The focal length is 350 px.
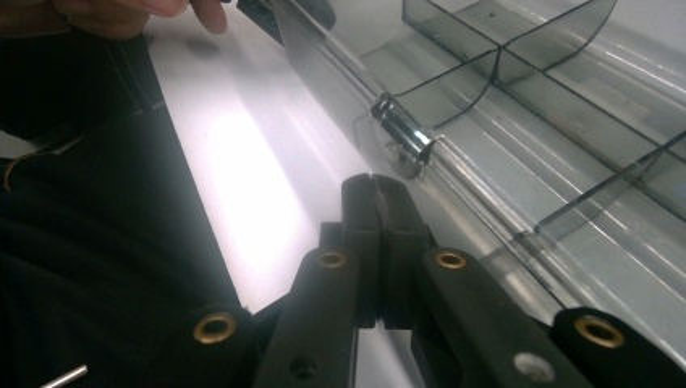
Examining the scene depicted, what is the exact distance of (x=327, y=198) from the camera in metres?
0.13

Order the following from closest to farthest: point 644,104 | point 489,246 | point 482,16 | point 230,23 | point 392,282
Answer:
point 392,282 < point 489,246 < point 644,104 < point 482,16 < point 230,23

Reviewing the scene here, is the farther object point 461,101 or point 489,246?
point 461,101

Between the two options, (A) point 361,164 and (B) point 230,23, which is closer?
(A) point 361,164

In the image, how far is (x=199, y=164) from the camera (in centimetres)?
14.9

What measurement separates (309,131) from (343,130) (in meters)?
0.02

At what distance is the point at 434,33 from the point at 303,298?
158 mm

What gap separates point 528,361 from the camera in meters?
0.05

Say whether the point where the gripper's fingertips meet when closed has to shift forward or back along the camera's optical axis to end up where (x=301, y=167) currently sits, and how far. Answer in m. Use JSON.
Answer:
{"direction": "forward", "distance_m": 0.026}

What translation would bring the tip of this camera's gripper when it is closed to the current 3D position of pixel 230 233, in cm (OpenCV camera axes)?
(-4.9, 0.8, 1.4)

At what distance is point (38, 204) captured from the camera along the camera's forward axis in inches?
9.49

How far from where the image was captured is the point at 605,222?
0.11 metres

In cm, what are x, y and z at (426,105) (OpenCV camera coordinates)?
(3.5, -3.7, 14.7)

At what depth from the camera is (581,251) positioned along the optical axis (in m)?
0.10

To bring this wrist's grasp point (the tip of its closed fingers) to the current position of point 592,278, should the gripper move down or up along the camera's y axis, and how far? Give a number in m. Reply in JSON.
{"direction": "down", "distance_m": 0.018}

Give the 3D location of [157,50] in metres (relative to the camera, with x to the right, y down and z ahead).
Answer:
(-0.111, -0.086, 0.210)

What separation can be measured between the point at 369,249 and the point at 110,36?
0.20 meters

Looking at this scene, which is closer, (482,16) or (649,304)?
(649,304)

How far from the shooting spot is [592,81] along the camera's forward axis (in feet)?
0.47

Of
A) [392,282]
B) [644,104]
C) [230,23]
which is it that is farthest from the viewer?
[230,23]

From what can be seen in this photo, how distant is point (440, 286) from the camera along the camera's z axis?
0.205ft

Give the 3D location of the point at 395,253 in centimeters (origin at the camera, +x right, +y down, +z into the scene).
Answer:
(1.1, 1.3, 7.6)

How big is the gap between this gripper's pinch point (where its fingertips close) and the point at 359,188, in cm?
1.5

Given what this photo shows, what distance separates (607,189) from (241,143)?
0.449ft

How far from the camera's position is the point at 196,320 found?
0.06 m

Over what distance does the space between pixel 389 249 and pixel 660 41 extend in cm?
16.5
